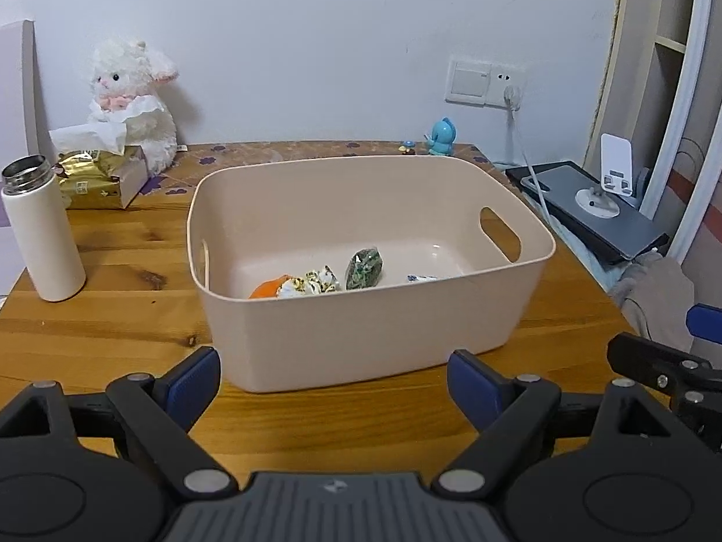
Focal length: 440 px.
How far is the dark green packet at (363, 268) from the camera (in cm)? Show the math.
Physical size ~ 3.7 cm
Edge pixels: (347, 268), (383, 268)
Size in pixels = 383 - 347 = 36 px
Distance = focal length * physical size / size in pixels = 440 * 3.7 / 36 = 45.2 cm
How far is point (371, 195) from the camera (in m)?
0.47
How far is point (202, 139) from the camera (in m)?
0.78
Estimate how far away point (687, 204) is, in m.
0.66
